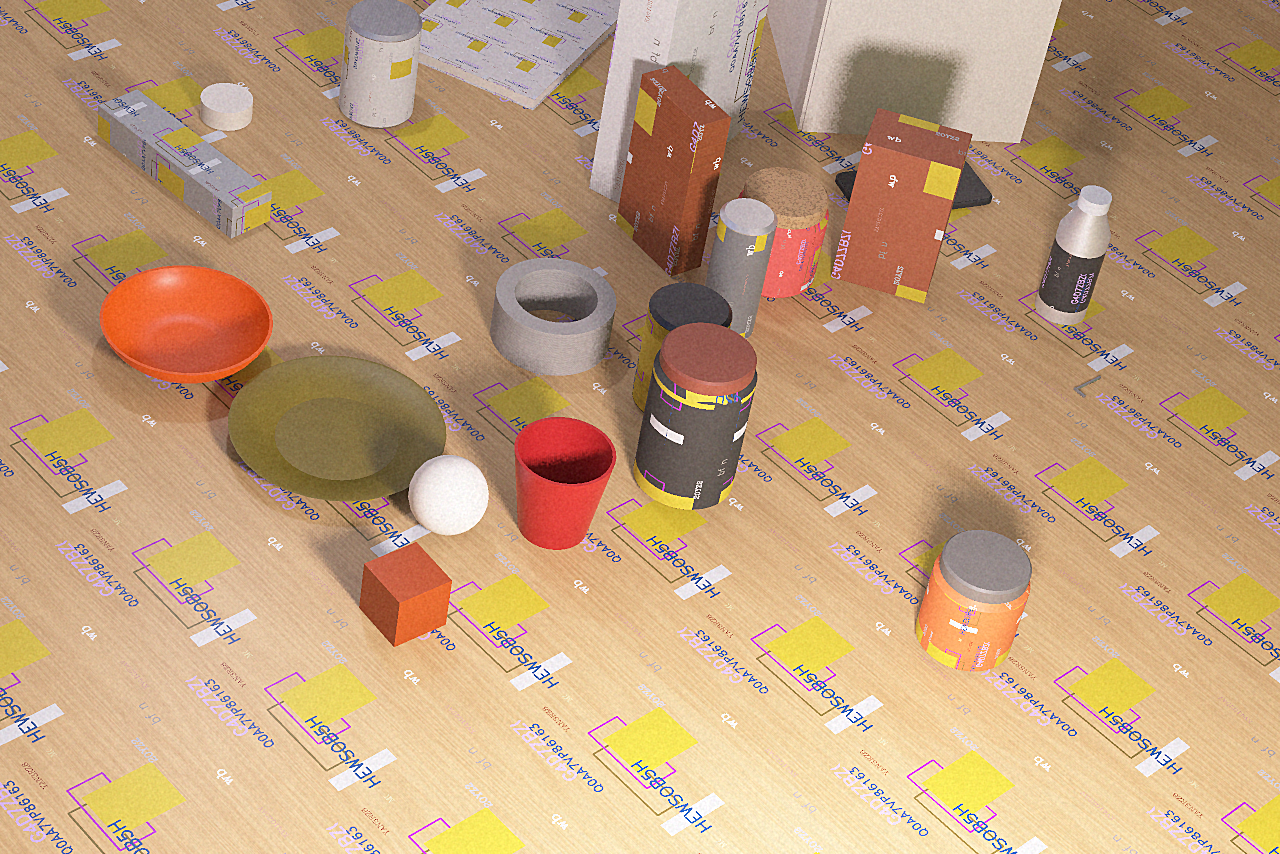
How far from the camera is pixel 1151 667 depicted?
7.446 feet

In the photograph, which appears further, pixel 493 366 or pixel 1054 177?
pixel 1054 177

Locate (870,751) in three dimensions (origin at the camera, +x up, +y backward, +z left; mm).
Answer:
(-258, -2151, -183)

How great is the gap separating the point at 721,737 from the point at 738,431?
11.11 inches

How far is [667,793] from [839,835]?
136 millimetres

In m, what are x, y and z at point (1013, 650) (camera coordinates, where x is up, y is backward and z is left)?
(-0.187, -2.260, -0.312)

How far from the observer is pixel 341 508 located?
2.268 meters

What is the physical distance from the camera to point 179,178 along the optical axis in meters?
2.532

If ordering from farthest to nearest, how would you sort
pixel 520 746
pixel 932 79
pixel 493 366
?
pixel 932 79 → pixel 493 366 → pixel 520 746

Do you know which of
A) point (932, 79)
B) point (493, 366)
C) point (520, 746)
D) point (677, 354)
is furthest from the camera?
point (932, 79)

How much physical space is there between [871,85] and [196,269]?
2.443 feet

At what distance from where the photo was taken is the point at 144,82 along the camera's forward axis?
8.785ft

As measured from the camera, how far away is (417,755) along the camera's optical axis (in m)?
2.078

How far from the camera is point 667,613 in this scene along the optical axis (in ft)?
7.325

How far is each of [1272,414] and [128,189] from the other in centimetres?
109.7

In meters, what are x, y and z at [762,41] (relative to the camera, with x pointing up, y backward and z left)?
(0.413, -2.899, -0.131)

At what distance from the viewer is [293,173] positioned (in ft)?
8.540

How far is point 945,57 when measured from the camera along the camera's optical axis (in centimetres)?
274.1

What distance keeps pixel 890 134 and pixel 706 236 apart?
0.198m

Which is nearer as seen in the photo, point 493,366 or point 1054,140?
point 493,366

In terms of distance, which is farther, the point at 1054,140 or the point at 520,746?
the point at 1054,140

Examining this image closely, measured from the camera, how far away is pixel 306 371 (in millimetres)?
2370

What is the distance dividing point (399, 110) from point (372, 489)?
0.539 m
